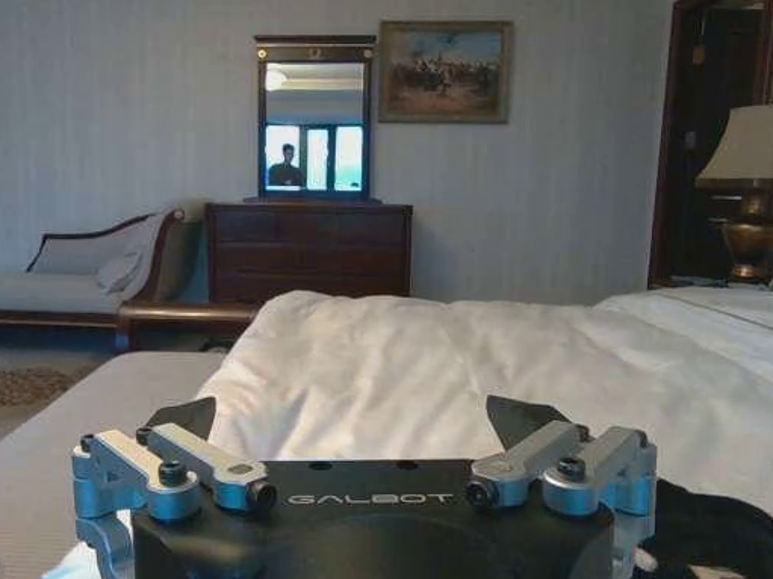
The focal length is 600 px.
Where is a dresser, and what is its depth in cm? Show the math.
Location: (268, 248)
Edge pixels: (209, 252), (410, 252)
Size in pixels = 410 - 209 = 201 px
Actual size ≈ 112.6 cm
Depth = focal length · actual size / size in pixels = 600 · 112.6 / 201 = 336.1 cm
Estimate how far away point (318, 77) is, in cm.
364.8
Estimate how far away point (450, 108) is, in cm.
366.8
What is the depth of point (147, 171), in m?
3.802
